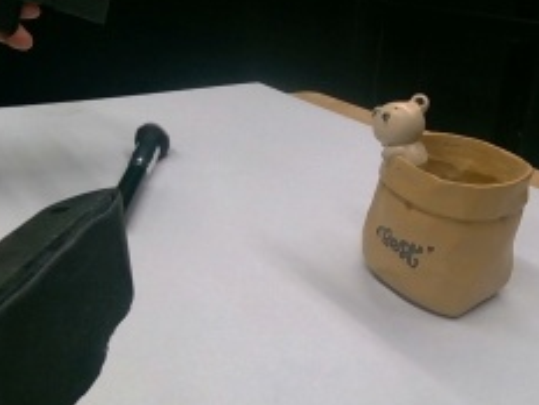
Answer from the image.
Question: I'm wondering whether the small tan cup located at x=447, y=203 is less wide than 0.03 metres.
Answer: Nope

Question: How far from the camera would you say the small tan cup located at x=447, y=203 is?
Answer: 0.242 metres

